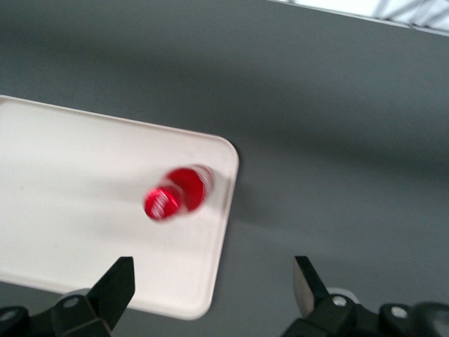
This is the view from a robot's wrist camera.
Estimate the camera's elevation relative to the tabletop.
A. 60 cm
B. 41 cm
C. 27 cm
B
